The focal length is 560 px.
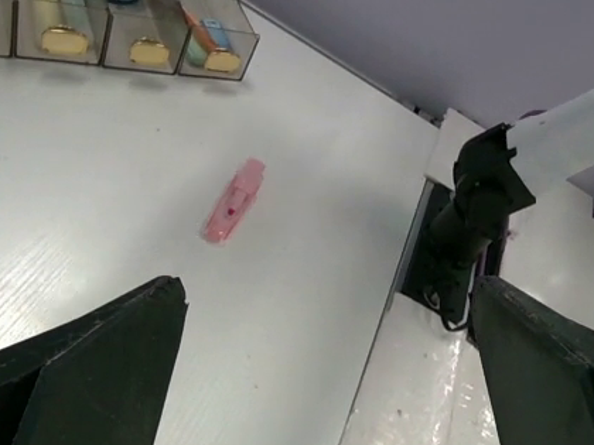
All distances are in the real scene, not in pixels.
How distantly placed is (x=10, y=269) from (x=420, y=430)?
13.53 inches

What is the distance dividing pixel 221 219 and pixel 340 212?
0.454 ft

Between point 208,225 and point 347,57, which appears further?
point 347,57

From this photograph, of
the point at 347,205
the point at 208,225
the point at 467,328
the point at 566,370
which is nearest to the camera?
the point at 566,370

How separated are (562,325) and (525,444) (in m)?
0.02

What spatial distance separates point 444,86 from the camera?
80.4 cm

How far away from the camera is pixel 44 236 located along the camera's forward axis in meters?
0.44

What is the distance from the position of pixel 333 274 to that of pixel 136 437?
1.373ft

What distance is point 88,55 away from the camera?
1.865 ft

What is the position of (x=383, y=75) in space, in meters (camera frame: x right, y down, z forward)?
(0.132, -0.222, 0.828)

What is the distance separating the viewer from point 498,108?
79.4cm

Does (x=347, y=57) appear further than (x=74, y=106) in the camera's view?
Yes

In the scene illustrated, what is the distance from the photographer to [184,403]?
1.316 ft

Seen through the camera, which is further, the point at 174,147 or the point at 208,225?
the point at 174,147

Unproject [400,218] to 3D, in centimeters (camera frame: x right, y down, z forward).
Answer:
(11.9, -0.5, 62.5)

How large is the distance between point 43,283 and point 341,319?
244 mm

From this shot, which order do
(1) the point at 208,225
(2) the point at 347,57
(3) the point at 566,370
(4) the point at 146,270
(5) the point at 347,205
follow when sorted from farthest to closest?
(2) the point at 347,57 → (5) the point at 347,205 → (1) the point at 208,225 → (4) the point at 146,270 → (3) the point at 566,370

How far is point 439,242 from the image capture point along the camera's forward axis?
59.0 centimetres

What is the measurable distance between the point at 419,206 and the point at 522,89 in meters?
0.27

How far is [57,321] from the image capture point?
404 mm

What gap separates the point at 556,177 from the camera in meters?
0.48

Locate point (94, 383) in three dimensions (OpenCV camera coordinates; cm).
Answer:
(-3.6, 2.9, 10.1)

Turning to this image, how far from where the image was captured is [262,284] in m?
0.49
